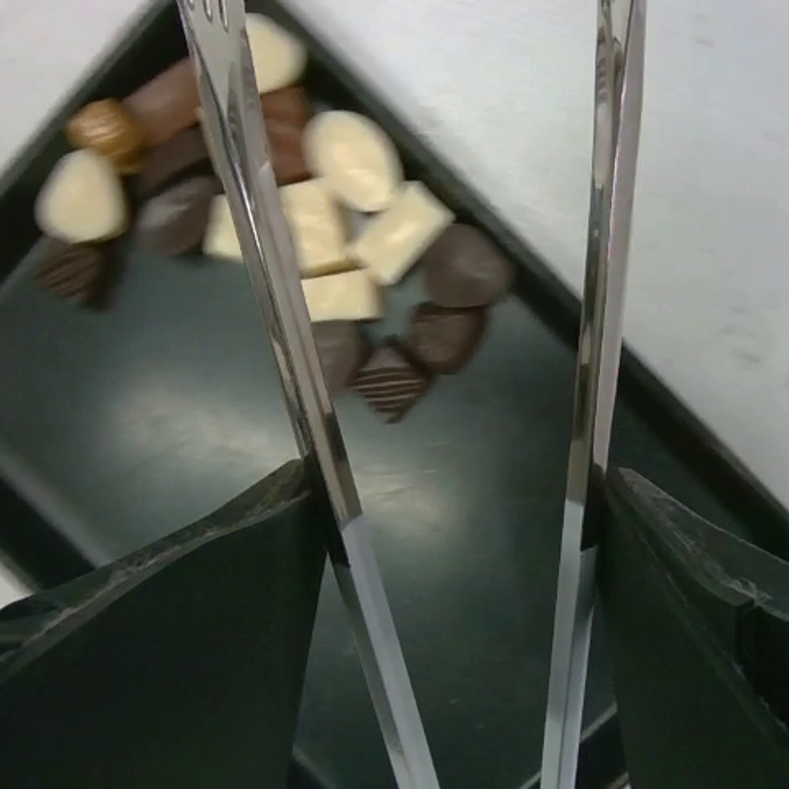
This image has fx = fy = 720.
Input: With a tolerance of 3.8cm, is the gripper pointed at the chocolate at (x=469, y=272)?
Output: No
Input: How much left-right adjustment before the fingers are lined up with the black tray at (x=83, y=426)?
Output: Left by 16.3cm
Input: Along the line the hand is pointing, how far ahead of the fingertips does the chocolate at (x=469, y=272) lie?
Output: 12.7cm
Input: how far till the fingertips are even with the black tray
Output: 10.3cm
